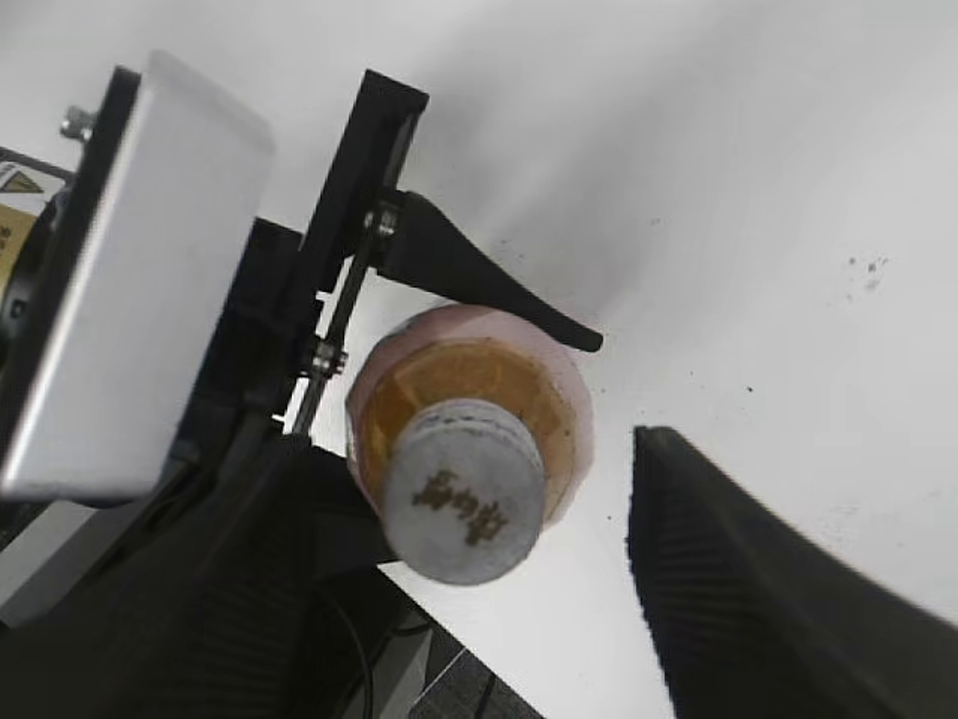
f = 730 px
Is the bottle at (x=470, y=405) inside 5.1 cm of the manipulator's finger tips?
yes
